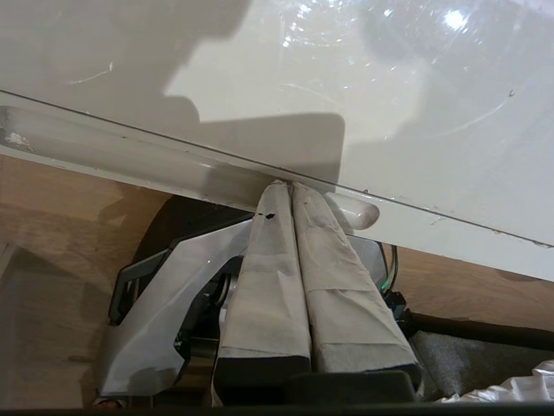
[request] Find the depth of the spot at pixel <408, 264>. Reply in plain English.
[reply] The camera is separated from the spot at pixel <408, 264> by 114.2 cm.
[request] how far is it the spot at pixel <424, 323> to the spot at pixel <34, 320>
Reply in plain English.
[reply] The distance from the spot at pixel <424, 323> to the spot at pixel <34, 320> is 120.7 cm.
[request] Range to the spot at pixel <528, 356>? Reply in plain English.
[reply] Relative to the camera, the spot at pixel <528, 356> sits at a depth of 136.6 cm.
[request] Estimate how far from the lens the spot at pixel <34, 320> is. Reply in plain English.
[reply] The estimated depth of the spot at pixel <34, 320> from the camera is 98.5 cm.
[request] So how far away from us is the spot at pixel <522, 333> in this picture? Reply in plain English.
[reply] Along the camera's viewing axis, the spot at pixel <522, 333> is 154.6 cm out.
